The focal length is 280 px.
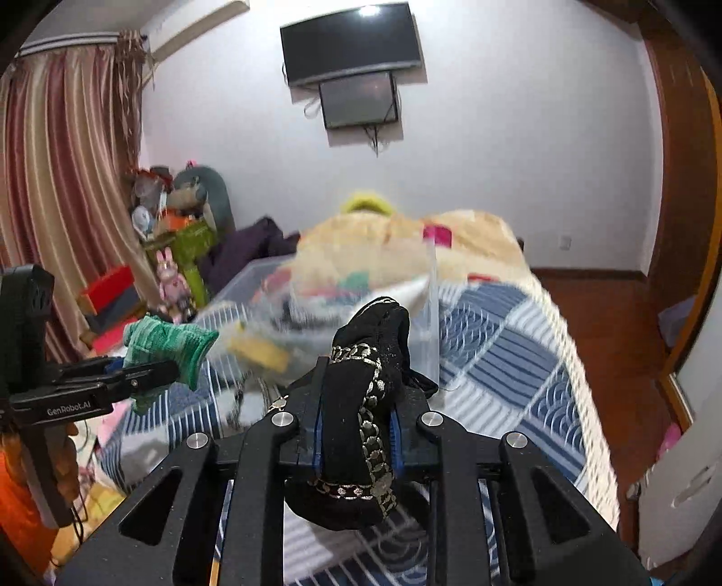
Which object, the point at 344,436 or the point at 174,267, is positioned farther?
the point at 174,267

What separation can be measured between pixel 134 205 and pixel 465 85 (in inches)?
89.82

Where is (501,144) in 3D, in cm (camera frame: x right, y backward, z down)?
(79.9, -117.6, -83.3)

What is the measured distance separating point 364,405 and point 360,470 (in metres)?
0.02

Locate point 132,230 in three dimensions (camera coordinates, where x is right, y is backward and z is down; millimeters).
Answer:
(-1450, -1372, -456)

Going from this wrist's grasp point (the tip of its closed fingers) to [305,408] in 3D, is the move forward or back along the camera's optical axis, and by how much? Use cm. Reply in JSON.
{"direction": "back", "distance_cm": 4.5}

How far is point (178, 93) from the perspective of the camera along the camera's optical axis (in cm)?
127.0

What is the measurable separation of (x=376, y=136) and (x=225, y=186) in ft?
3.21

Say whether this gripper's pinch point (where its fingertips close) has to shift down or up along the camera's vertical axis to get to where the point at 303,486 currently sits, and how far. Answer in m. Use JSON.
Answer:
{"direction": "down", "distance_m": 0.024}

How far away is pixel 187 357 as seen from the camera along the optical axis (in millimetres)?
188

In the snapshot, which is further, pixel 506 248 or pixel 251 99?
pixel 251 99

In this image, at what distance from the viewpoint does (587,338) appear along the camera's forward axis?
102.6cm

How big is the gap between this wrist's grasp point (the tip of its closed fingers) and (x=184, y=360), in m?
0.14

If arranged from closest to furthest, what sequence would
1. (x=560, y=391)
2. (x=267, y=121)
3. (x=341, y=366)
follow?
(x=341, y=366) → (x=560, y=391) → (x=267, y=121)

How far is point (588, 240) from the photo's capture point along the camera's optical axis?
4.248ft

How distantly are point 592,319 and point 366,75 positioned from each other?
176.8 cm

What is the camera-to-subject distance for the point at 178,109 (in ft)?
4.39

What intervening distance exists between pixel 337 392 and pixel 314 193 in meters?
1.62

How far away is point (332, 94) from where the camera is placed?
116.0cm

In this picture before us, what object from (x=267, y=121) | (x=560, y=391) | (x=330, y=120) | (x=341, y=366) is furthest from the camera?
(x=267, y=121)

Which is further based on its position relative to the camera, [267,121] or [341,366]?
[267,121]

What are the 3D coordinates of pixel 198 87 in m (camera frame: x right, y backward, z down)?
(-1.036, -1.244, -1.420)

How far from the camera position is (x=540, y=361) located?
202mm

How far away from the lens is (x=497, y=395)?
0.652ft

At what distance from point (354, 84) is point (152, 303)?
5.824ft

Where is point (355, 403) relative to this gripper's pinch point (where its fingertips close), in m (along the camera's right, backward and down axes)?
(0.000, 0.045, -0.003)

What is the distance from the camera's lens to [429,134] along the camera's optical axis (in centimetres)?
124.8
